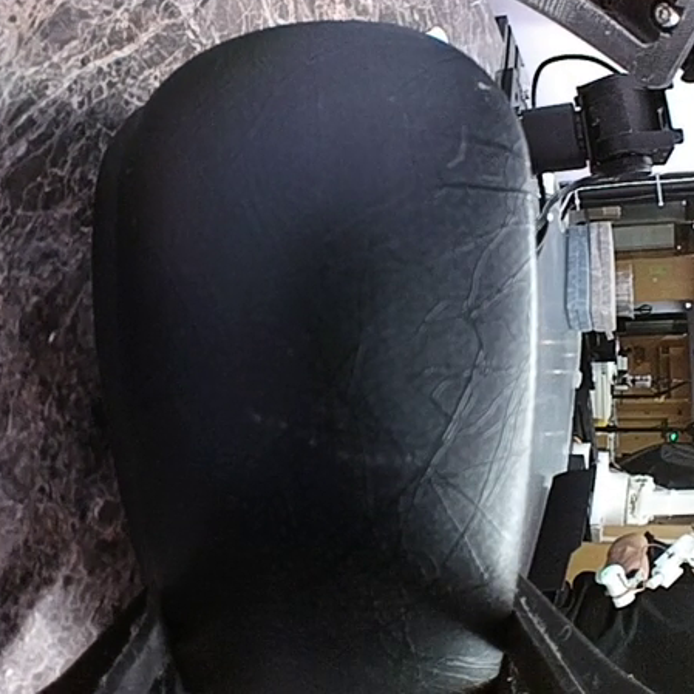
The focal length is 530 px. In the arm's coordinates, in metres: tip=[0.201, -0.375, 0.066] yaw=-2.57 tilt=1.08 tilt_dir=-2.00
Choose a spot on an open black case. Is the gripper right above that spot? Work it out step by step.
Open black case: at (323, 339)
Spot straight below the gripper: (338, 606)
Error right in the picture ≈ -0.022 m
Error up in the picture ≈ 0.050 m
Picture right, in the arm's axes = (cos(yaw), sin(yaw)) = (cos(-2.57), sin(-2.57)) = (-0.841, -0.541)
Picture up, in the arm's axes = (-sin(yaw), cos(yaw)) = (0.541, -0.841)
Move = error right · picture right + error up · picture up = -0.022 · (-0.841, -0.541) + 0.050 · (0.541, -0.841) = (0.046, -0.030) m
Target = tip + move = (0.201, -0.375) + (0.046, -0.030) = (0.247, -0.405) m
Length of the move = √(0.046² + (-0.030)²) = 0.055 m
Lined up (within 0.02 m)? 0.055 ≥ 0.02, so no
